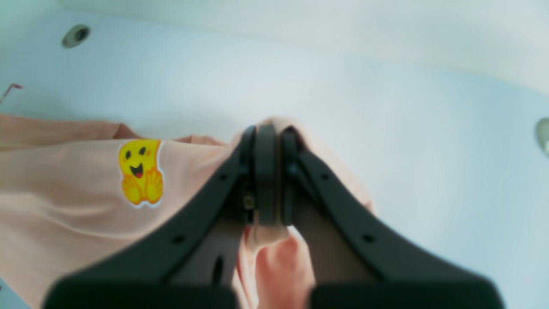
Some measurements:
Along the viewing direction, how far away is the point at (430,152)? A rough figure will do. Reply in plain English.
=> Estimated at 33 centimetres.
For this image, determine the depth of the point at (341,246). A rough figure will do. Reply in plain English.
=> About 6 centimetres from the camera.
From this vantage point, how far off is the point at (261,164)? A rough figure will do. Reply in plain English.
=> Approximately 9 centimetres.
Of the point at (448,154) and the point at (331,180), which lies nearer to the camera? Reply in plain English.
=> the point at (331,180)
Estimate depth: the point at (324,25). A rough figure will do. Reply in plain English.
=> 44 centimetres, roughly.
How far off is the point at (373,65) from whoever took this picture? A rough figure will do. Reply in plain English.
=> About 41 centimetres.
Between the point at (430,152) and the point at (341,246), what's the distance? A rough figure will do. Reply in plain English.
=> Roughly 34 centimetres.
